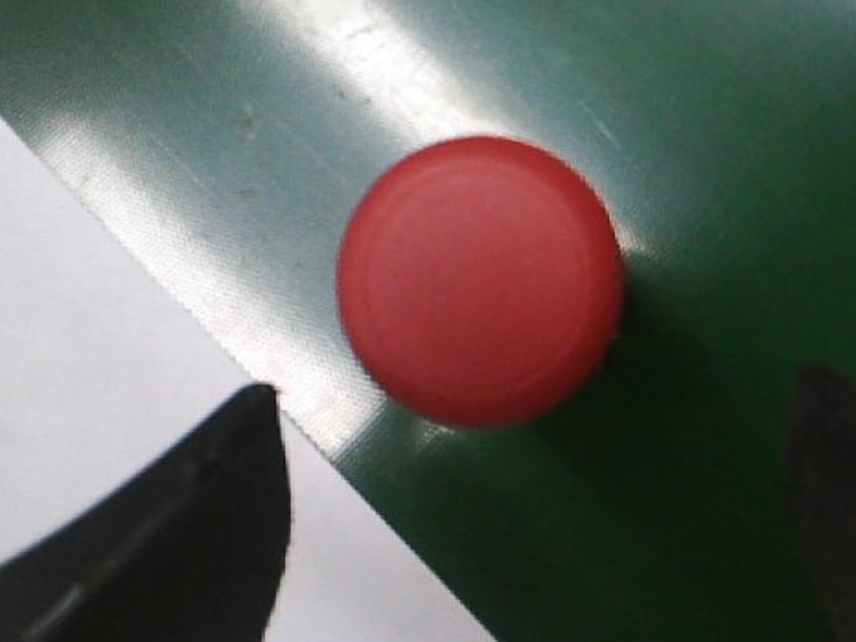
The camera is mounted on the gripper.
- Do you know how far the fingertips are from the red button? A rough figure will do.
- around 0.03 m
